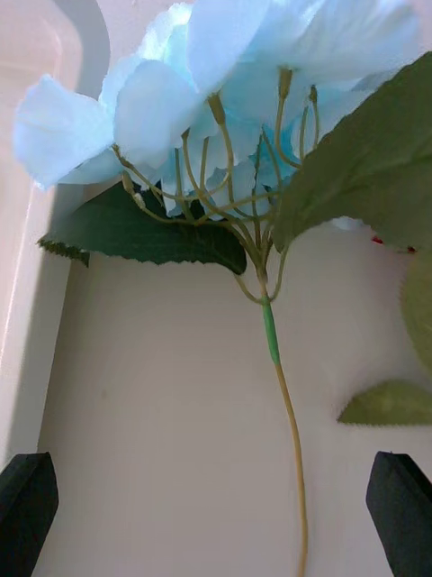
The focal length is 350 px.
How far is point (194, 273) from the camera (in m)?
0.199
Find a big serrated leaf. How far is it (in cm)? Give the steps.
Location: (396, 401)
Opposite edges: (384, 381), (384, 425)
Size in the image = 425 - 381 = 44 px
Real size ≈ 2.3 cm
Distance = focal length × real size / size in the image = 350 × 2.3 / 44 = 18.3 cm
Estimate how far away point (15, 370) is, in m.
0.167
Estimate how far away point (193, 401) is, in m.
0.200
